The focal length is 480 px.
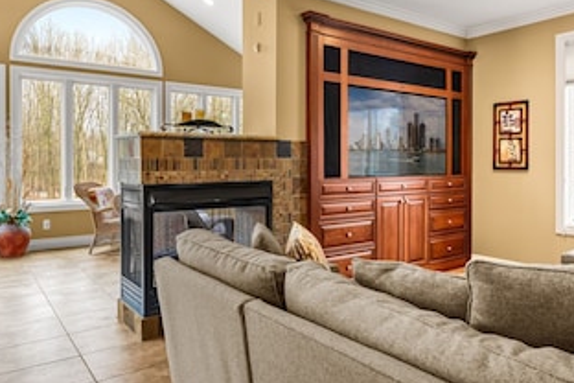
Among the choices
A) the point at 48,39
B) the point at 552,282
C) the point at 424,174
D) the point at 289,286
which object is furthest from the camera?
the point at 48,39

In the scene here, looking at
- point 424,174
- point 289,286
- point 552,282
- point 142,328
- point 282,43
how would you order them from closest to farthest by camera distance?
point 552,282 < point 289,286 < point 142,328 < point 282,43 < point 424,174

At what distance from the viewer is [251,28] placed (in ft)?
14.3

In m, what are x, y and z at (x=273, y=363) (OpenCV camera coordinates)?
(-0.03, 0.49, 1.43)

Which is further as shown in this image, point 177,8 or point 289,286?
point 177,8

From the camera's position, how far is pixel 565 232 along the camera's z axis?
4312 mm

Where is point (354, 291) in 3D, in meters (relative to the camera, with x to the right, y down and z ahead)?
(0.20, 0.28, 1.37)

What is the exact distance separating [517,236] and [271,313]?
4103 mm

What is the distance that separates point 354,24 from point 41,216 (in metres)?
4.80

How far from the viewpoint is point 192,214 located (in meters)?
3.65

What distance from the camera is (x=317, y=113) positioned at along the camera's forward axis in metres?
4.19

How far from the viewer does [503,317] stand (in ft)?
3.84

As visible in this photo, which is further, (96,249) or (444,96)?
(96,249)

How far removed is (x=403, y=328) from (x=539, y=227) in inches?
160

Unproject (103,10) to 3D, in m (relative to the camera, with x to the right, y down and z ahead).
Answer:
(-2.48, -2.54, 6.96)

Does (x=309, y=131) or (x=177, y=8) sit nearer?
(x=309, y=131)

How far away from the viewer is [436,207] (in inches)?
197

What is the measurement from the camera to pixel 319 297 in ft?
4.62

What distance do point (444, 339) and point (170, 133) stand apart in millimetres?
2766

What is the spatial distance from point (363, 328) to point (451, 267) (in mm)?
4270

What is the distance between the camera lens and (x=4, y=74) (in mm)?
6393

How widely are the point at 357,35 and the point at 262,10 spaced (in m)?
0.91

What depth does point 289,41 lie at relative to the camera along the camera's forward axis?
13.3 ft
